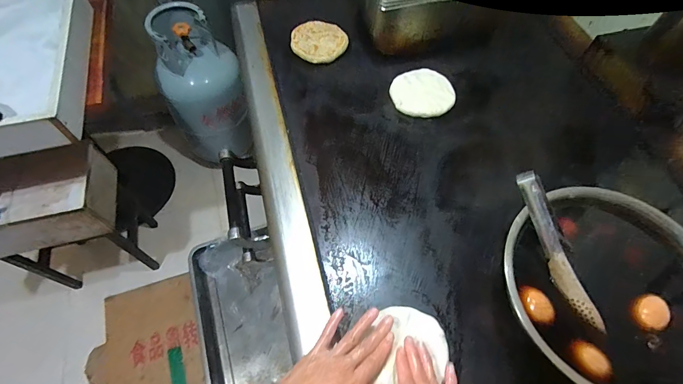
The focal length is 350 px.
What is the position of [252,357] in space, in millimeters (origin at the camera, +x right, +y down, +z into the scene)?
(-339, 630, 1337)

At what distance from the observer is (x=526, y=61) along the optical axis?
0.736m

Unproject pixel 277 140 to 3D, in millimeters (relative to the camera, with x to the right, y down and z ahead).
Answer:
(-116, -93, 634)

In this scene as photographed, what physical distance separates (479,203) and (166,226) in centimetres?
137.7

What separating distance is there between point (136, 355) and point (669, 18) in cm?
177.1

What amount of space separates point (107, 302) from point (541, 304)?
1.572 meters

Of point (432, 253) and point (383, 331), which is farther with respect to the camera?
point (432, 253)

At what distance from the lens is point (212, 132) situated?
1.475 meters

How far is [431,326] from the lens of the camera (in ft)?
1.565

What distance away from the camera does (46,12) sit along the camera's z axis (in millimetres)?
983

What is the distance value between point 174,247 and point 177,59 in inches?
30.36

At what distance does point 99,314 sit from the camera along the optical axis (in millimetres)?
1400

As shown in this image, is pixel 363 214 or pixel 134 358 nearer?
pixel 363 214

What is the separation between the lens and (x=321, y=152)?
63.0cm

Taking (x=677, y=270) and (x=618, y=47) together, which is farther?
(x=618, y=47)

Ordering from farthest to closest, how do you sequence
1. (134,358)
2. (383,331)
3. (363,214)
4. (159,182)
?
(159,182)
(134,358)
(363,214)
(383,331)

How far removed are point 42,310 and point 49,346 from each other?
5.91 inches

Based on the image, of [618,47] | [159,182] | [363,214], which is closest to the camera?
[363,214]

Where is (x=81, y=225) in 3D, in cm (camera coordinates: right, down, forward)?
(-74.6, 9.7, 101.0)

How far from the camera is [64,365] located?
4.350ft

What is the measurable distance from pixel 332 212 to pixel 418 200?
0.145 m

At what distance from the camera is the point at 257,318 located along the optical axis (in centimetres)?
135.4

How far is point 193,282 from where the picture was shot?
1434 millimetres
